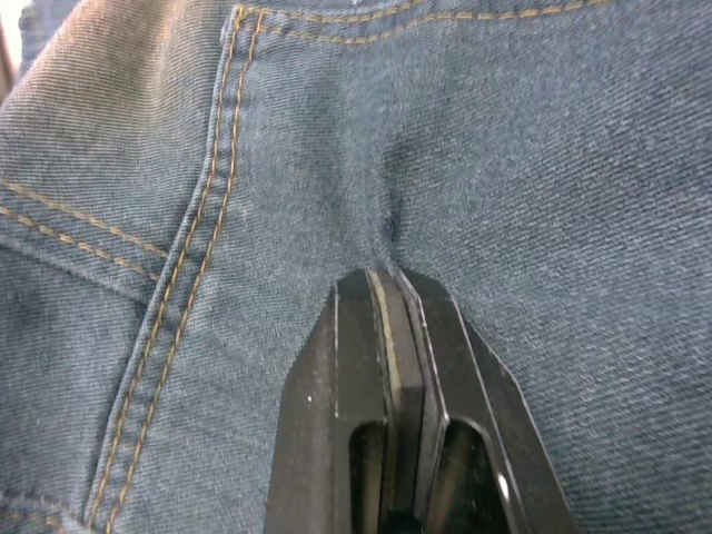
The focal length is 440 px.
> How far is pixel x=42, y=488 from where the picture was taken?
About 3.8 inches
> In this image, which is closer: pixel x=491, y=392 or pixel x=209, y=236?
Pixel x=491, y=392
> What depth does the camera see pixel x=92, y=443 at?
About 3.8 inches
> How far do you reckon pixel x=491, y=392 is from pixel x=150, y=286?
About 3.2 inches
